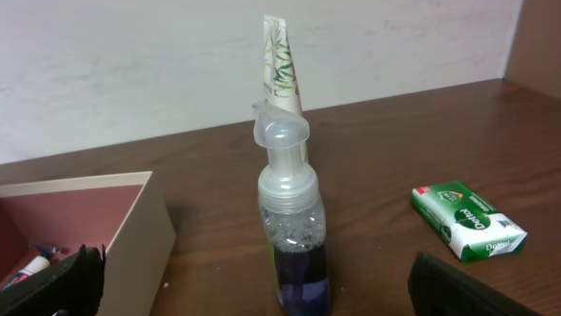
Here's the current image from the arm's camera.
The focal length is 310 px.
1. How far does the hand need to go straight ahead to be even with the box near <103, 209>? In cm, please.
22.6 centimetres
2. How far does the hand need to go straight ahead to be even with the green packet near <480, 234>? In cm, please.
15.0 centimetres
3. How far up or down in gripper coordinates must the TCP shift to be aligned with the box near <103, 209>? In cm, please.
12.6 centimetres down
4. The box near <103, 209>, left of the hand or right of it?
left
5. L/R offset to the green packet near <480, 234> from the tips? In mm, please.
198 millimetres right
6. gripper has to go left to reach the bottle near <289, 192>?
no
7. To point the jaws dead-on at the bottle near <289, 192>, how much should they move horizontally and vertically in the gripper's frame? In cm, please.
2.0 centimetres right, then 2.7 centimetres down
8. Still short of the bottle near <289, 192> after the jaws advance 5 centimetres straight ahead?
yes
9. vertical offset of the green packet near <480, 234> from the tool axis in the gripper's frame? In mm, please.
101 millimetres down
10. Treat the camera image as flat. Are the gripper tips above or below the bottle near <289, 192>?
below
